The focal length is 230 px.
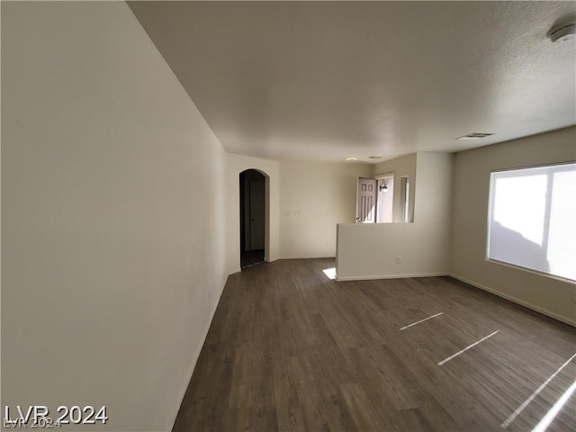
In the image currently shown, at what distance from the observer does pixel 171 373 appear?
4.98 feet

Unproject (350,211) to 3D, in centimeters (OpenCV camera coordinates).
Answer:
(169, -11, 618)

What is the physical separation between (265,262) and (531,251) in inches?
183

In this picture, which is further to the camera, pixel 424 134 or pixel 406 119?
pixel 424 134

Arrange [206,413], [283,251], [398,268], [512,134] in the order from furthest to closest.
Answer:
[283,251] > [398,268] > [512,134] > [206,413]

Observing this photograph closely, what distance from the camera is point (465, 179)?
167 inches

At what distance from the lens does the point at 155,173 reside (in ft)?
4.19

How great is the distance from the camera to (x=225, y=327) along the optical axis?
275 centimetres

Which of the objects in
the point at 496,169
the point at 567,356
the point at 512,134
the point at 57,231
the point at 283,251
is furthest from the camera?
the point at 283,251

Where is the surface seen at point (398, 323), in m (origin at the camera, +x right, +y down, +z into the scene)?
(1.37, 1.34, 2.85)

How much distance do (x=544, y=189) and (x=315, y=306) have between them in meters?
3.52

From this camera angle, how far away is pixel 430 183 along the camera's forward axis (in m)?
4.46

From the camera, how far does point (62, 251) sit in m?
0.66

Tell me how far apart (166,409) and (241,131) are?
9.19 feet

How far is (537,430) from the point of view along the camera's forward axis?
1.53 metres

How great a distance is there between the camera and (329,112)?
2.31 meters

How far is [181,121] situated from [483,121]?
3.13 meters

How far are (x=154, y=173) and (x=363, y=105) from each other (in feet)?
6.08

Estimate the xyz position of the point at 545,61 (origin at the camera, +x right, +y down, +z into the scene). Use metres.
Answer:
(1.60, -0.96, 1.42)

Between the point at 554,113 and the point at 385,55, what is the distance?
2.37m

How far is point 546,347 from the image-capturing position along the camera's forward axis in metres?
2.37

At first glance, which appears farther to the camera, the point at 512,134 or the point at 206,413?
the point at 512,134

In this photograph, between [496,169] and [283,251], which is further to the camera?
[283,251]
